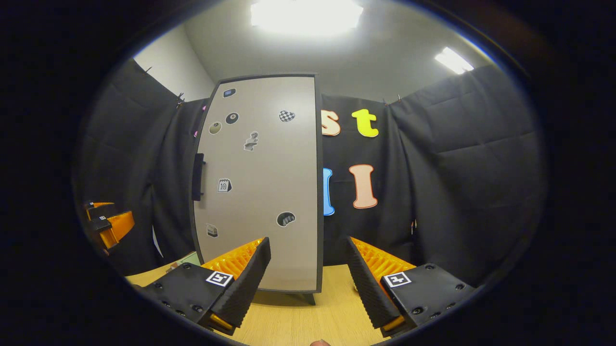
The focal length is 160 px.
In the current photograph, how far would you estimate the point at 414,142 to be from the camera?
0.773 m

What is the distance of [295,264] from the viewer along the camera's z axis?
355 mm

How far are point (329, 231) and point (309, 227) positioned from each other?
0.576m

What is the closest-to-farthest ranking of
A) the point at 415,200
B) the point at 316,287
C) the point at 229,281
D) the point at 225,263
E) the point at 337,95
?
the point at 229,281, the point at 225,263, the point at 316,287, the point at 415,200, the point at 337,95

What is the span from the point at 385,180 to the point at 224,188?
89.7cm

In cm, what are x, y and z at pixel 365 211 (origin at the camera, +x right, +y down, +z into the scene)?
(35.8, 25.1, 90.1)

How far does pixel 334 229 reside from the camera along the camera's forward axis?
883 mm

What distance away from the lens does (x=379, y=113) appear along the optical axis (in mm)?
998

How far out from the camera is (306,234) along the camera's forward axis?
1.203 feet

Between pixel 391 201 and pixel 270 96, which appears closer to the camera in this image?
pixel 270 96

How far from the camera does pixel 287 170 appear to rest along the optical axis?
384 millimetres

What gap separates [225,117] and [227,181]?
0.232 metres

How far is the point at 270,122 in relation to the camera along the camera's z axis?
40.1 cm

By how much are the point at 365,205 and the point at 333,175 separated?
0.300 metres

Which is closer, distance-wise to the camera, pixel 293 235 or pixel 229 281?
pixel 229 281

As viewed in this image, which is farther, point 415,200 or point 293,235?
point 415,200

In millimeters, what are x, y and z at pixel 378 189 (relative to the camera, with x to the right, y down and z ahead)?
(453, 93, 915)

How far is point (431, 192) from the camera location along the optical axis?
2.133ft

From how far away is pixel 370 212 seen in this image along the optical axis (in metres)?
0.901

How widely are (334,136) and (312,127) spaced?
0.596 metres

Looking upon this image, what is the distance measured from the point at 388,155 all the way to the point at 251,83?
0.901 m

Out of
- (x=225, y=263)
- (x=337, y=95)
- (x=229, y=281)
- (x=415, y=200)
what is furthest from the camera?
(x=337, y=95)

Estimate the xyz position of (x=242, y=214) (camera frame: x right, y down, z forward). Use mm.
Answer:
(-176, 114, 365)
